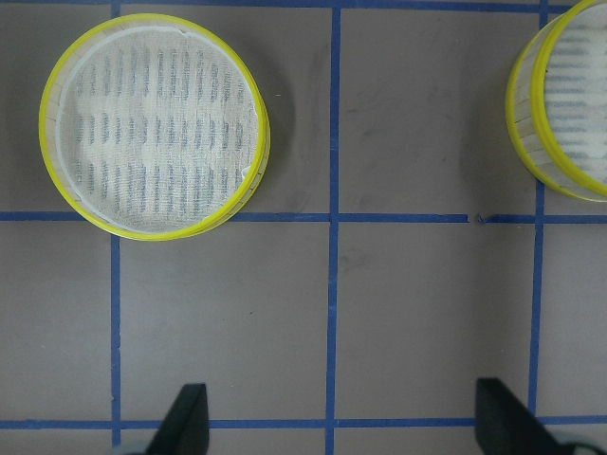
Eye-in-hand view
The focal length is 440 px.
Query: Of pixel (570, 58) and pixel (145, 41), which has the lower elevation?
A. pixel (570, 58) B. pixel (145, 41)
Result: A
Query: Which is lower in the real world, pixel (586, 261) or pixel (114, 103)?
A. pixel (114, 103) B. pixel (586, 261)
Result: B
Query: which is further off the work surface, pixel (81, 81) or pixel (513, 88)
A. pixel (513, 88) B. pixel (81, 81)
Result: B
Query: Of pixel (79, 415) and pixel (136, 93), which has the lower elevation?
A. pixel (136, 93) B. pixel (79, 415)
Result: B
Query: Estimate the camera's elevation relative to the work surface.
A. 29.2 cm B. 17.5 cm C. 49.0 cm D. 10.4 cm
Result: C
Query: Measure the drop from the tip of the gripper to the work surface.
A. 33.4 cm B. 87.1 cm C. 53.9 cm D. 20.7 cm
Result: A
